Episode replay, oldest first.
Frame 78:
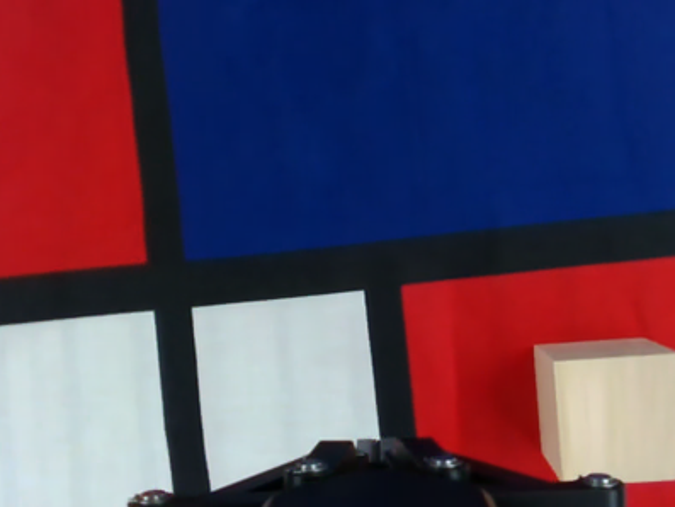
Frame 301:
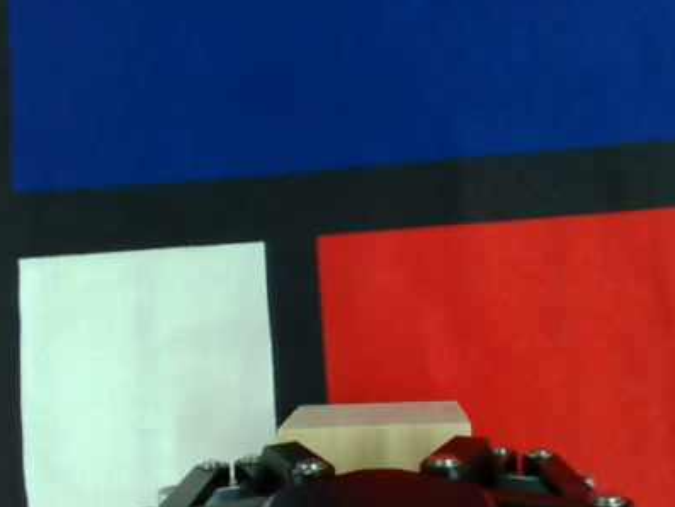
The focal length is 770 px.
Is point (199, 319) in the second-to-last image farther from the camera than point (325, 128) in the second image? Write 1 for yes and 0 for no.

1

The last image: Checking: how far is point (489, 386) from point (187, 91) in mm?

Approx. 169 millimetres.

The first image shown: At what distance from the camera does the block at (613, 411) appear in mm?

Approx. 366 millimetres.

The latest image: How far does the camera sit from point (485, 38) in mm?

Approx. 306 millimetres.

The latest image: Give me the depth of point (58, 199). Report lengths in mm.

Approx. 317 millimetres.

